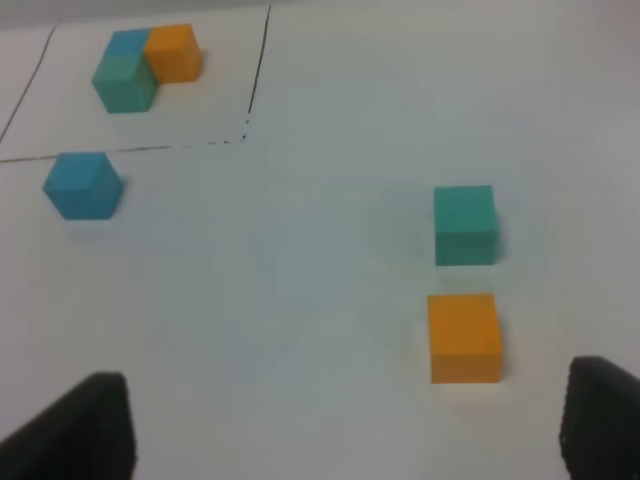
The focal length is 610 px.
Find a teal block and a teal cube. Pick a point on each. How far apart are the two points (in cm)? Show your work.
Teal block: at (125, 84), depth ≈ 52.9 cm
Teal cube: at (465, 209), depth ≈ 39.8 cm
Gap across the image ≈ 28.7 cm
Depth gap = 52.9 - 39.8 = 13.1 cm
Distance = sqrt(gap across the image^2 + depth gap^2) = sqrt(28.7^2 + 13.1^2) = 31.5 cm
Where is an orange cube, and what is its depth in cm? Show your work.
Pixel: (465, 339)
Edges: (464, 295), (466, 382)
Apparent size = sqrt((466 - 464)^2 + (382 - 295)^2) = 87 px
Actual size ≈ 5.1 cm
Distance = focal length * actual size / apparent size = 610 * 5.1 / 87 = 35.8 cm
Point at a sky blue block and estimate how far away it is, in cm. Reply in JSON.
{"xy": [125, 42], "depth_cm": 55.6}
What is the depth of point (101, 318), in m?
0.427
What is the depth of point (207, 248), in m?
0.454
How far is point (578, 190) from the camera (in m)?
0.442
